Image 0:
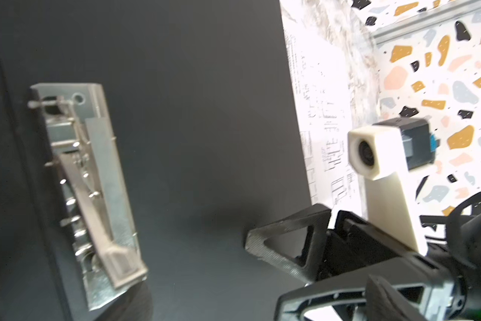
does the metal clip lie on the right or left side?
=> Left
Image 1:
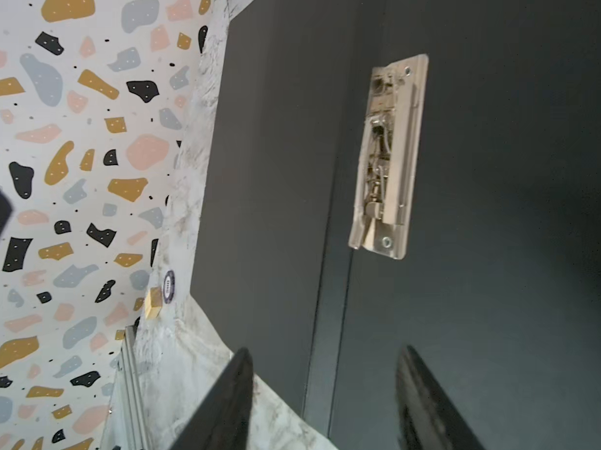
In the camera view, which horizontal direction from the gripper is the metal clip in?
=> Right
